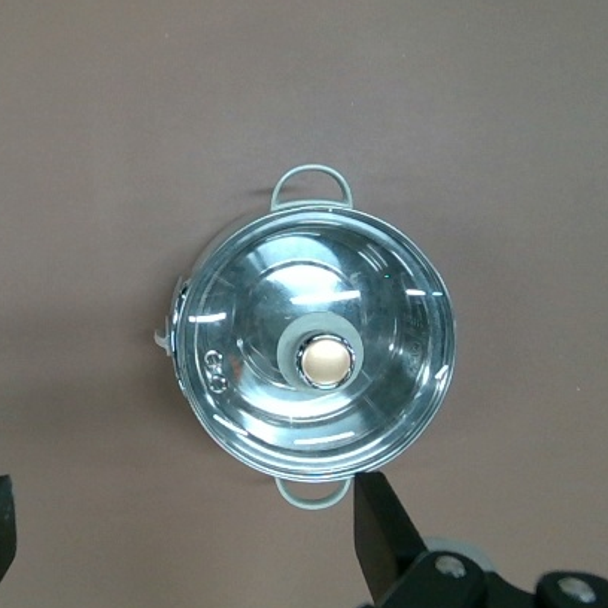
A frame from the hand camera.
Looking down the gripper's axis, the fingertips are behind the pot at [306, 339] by 29.3 centimeters.
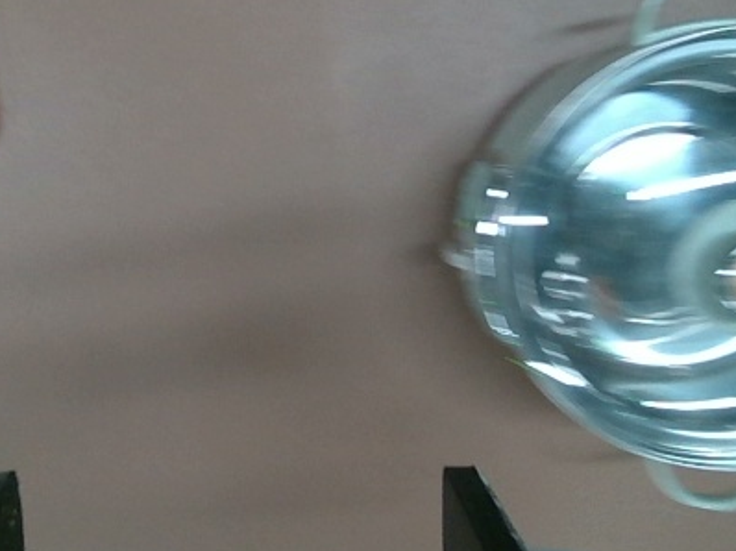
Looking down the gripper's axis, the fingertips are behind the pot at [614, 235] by 32.2 centimeters.
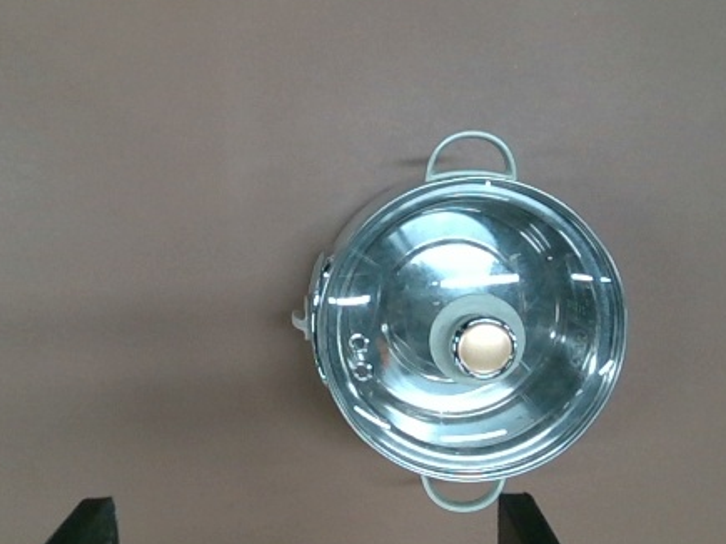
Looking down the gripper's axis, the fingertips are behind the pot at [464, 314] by 30.6 centimeters.
